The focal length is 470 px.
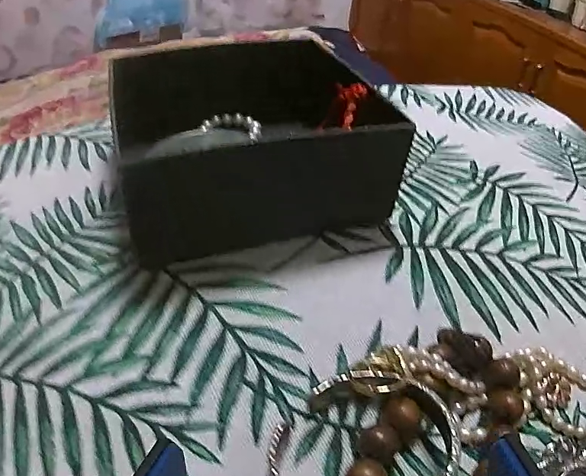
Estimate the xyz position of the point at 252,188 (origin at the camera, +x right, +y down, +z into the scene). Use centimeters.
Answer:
(-1.7, -2.1, 19.4)

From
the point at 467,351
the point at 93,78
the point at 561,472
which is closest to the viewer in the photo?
the point at 561,472

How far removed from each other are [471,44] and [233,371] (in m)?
1.655

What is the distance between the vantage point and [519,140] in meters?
0.341

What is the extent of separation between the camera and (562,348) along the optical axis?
18.5 centimetres

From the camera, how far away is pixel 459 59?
1.572 m

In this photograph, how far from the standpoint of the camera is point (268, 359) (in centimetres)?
17.3

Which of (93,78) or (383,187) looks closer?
(383,187)

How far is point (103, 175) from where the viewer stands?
26.0 cm

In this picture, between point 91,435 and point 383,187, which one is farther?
point 383,187

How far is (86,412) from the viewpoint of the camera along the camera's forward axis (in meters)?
0.149

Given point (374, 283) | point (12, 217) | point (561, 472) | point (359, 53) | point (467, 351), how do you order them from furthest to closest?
point (359, 53) → point (12, 217) → point (374, 283) → point (467, 351) → point (561, 472)

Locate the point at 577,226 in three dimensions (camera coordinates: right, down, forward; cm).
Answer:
(17.9, -1.3, 26.0)

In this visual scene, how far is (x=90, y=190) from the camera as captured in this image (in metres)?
0.249

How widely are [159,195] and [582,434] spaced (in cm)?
19.4

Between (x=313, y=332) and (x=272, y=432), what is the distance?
0.047 meters

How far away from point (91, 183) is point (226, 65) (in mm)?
107

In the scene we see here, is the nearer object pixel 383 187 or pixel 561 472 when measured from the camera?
pixel 561 472

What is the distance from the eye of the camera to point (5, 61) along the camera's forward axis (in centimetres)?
164.3

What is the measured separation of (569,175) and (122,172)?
1.000ft

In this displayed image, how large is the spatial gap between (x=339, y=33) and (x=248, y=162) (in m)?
1.438

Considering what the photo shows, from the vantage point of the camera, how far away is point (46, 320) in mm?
179

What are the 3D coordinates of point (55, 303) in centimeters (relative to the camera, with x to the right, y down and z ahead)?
(-10.5, 2.5, 18.6)
